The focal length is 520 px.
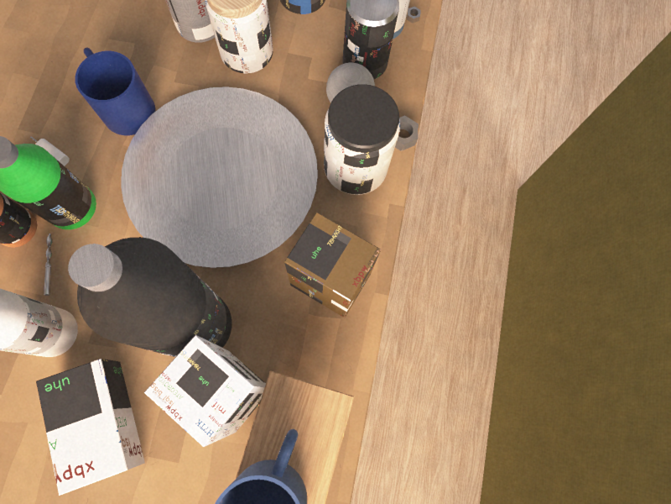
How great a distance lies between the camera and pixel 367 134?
0.573 meters

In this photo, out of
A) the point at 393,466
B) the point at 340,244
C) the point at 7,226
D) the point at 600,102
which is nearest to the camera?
the point at 340,244

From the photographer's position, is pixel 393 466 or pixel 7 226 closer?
pixel 7 226

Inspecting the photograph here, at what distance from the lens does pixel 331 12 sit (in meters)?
0.777

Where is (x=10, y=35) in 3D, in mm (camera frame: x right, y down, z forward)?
(-472, -314, 750)

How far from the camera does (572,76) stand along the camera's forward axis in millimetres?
1497

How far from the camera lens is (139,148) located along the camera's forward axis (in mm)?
692

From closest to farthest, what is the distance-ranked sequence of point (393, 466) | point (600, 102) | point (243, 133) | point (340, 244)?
point (340, 244), point (243, 133), point (393, 466), point (600, 102)

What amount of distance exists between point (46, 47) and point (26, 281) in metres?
0.347

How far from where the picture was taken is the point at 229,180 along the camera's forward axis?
0.696m

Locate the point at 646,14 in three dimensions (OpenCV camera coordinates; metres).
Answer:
(0.941, -0.718, 1.562)

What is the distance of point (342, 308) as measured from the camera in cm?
60.1

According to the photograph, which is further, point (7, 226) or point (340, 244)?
point (7, 226)

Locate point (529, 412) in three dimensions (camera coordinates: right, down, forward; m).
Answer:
(0.382, 0.316, 1.014)

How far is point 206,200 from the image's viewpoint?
0.687 metres

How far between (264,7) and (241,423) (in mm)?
512

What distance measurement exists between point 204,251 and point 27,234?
227 mm

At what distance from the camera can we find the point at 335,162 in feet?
2.055

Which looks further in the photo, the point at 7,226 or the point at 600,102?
the point at 600,102

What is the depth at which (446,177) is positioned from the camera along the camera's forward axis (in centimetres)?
140.0

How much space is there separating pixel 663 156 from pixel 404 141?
14.82 inches

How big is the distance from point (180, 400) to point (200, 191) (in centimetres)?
32.1

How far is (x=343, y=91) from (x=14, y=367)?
0.514 metres
